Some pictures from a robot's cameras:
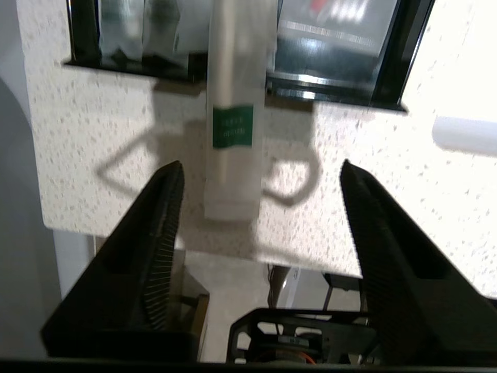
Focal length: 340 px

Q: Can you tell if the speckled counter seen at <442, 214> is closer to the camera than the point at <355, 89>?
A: No
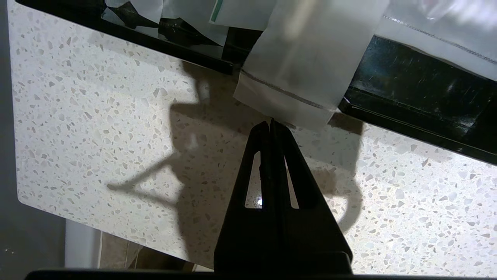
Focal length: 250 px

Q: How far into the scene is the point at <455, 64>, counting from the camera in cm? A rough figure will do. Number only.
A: 12
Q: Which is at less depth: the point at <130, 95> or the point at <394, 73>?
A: point at <394, 73>
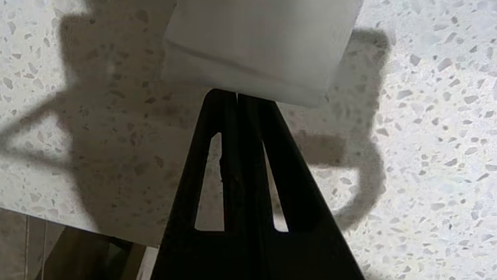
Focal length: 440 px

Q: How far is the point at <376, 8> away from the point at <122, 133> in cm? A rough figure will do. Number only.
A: 11
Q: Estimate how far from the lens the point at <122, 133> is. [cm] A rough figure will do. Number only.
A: 17
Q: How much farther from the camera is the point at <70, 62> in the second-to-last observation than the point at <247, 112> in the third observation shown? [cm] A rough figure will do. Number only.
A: 4
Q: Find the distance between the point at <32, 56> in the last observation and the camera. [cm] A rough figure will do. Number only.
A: 16
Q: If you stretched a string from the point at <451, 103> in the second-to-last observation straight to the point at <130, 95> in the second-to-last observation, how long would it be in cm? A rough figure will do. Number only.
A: 18
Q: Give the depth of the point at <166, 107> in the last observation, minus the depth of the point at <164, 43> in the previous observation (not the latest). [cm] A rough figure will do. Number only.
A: 8
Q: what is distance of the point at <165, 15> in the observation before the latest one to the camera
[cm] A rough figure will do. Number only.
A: 11
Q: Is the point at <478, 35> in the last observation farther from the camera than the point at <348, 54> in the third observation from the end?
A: No
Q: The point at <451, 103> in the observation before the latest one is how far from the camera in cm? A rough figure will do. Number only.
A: 12
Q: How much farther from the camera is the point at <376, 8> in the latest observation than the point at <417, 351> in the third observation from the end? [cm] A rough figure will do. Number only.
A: 8
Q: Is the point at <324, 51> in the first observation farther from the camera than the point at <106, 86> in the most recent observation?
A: Yes
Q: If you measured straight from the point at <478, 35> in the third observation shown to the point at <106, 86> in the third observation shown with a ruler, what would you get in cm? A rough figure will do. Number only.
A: 13
